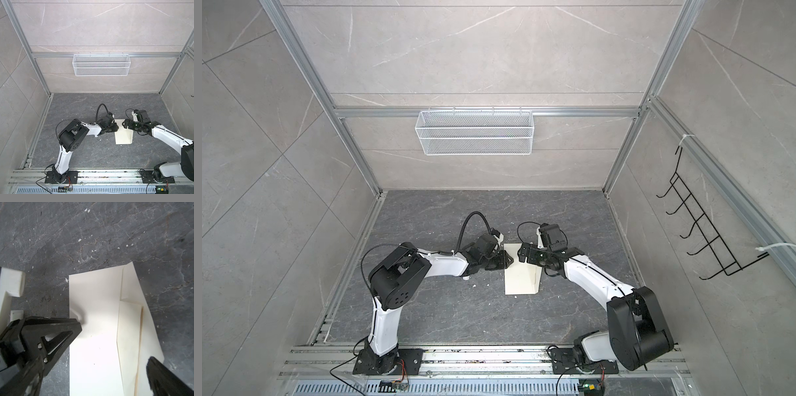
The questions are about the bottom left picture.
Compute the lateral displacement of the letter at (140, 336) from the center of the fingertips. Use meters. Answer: Right by 0.066 meters
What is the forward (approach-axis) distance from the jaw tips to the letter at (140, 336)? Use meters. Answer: 0.054 meters
